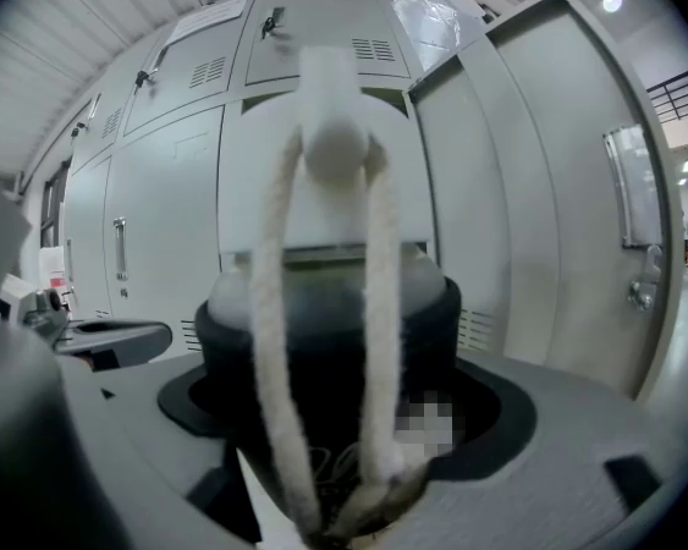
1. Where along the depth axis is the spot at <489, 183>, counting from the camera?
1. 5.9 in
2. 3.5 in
1.
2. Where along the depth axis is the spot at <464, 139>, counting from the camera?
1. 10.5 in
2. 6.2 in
2.
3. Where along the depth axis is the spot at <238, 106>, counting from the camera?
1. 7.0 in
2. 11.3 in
1.
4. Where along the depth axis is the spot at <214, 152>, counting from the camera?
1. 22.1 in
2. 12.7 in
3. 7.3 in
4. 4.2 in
3.
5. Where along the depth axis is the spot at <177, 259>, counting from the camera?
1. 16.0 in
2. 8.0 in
2.
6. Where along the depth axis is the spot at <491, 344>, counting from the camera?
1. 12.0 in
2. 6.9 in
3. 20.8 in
2.
